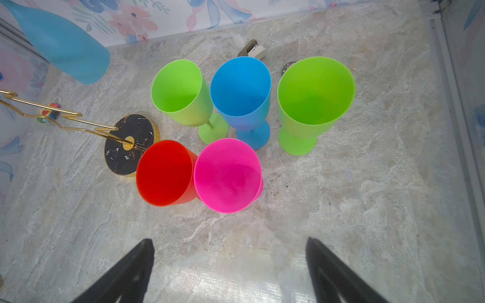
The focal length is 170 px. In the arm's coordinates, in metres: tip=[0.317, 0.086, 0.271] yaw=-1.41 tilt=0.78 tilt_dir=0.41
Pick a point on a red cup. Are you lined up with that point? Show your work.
Red cup: pixel (165, 185)
Where the gripper would land if lowered vertically: (258, 216)
Error right in the picture ≈ -0.130 m
Error up in the picture ≈ 0.048 m
Picture right, in the arm's axes = (cos(yaw), sin(yaw)) = (cos(-1.41), sin(-1.41)) = (0.160, -0.987)
Picture up, in the arm's axes = (-sin(yaw), cos(yaw)) = (0.987, 0.160)
Move = error right · picture right + error up · picture up = -0.130 · (0.160, -0.987) + 0.048 · (0.987, 0.160) = (0.027, 0.136) m
Goal = tip + move = (0.317, 0.086) + (0.027, 0.136) = (0.344, 0.222) m
Length of the move = √(0.027² + 0.136²) = 0.139 m
Lined up (within 0.02 m)? 0.139 ≥ 0.02, so no
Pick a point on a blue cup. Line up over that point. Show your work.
Blue cup: pixel (241, 80)
Where the gripper would land if lowered vertically: (258, 216)
Error right in the picture ≈ -0.006 m
Error up in the picture ≈ 0.192 m
Picture right, in the arm's axes = (cos(yaw), sin(yaw)) = (cos(-1.41), sin(-1.41)) = (0.160, -0.987)
Picture up, in the arm's axes = (-sin(yaw), cos(yaw)) = (0.987, 0.160)
Move = error right · picture right + error up · picture up = -0.006 · (0.160, -0.987) + 0.192 · (0.987, 0.160) = (0.189, 0.037) m
Goal = tip + move = (0.317, 0.086) + (0.189, 0.037) = (0.506, 0.123) m
Length of the move = √(0.189² + 0.037²) = 0.193 m
Lined up to begin with (within 0.02 m)? 0.193 ≥ 0.02, so no
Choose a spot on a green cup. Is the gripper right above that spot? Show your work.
Green cup: pixel (317, 84)
Where the gripper would land if lowered vertically: (258, 216)
Error right in the picture ≈ 0.098 m
Error up in the picture ≈ 0.167 m
Picture right, in the arm's axes = (cos(yaw), sin(yaw)) = (cos(-1.41), sin(-1.41)) = (0.160, -0.987)
Picture up, in the arm's axes = (-sin(yaw), cos(yaw)) = (0.987, 0.160)
Move = error right · picture right + error up · picture up = 0.098 · (0.160, -0.987) + 0.167 · (0.987, 0.160) = (0.181, -0.070) m
Goal = tip + move = (0.317, 0.086) + (0.181, -0.070) = (0.498, 0.016) m
Length of the move = √(0.181² + (-0.070)²) = 0.194 m
Lined up (within 0.02 m)? 0.194 ≥ 0.02, so no
